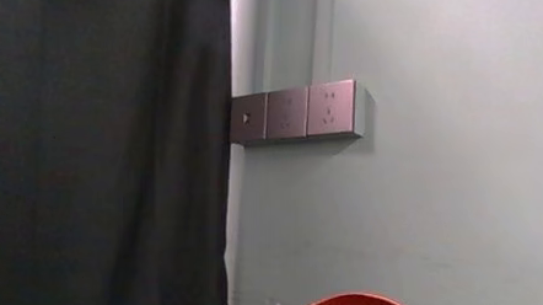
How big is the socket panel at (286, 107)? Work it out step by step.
Real span: about 8.5 cm
Edge pixels: (286, 90), (286, 139)
Span in the image = 139 - 90 = 49 px
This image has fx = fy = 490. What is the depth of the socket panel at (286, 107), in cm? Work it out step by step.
Distance from the camera = focal length * real span / span in the image = 490 * 8.5 / 49 = 85.0 cm
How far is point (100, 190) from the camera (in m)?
0.78
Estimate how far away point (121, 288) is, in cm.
80.3
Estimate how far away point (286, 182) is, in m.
0.86
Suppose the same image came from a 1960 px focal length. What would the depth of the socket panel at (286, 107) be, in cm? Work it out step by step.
Distance from the camera = focal length * real span / span in the image = 1960 * 8.5 / 49 = 340.0 cm
